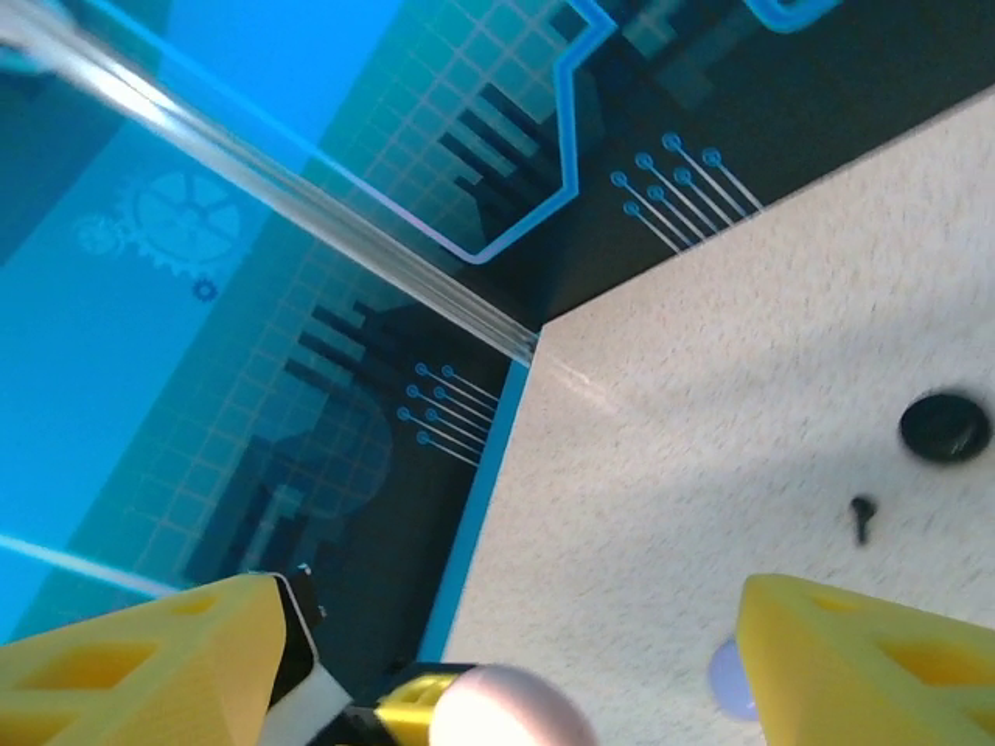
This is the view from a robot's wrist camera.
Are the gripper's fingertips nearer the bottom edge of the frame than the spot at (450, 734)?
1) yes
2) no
2) no
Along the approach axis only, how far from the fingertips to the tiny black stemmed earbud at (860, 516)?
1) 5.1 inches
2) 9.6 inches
2) 9.6 inches
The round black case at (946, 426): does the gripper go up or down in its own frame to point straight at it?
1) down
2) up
1) down
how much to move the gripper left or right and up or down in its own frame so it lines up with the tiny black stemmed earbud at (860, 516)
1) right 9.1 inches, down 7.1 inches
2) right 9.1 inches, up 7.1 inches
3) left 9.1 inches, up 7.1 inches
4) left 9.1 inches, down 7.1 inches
1) right 9.1 inches, down 7.1 inches
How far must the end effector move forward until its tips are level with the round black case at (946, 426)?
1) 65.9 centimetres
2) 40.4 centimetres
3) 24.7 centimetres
3) 24.7 centimetres
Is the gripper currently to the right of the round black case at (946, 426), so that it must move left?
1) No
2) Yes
1) No
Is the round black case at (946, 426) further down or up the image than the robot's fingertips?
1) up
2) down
1) up
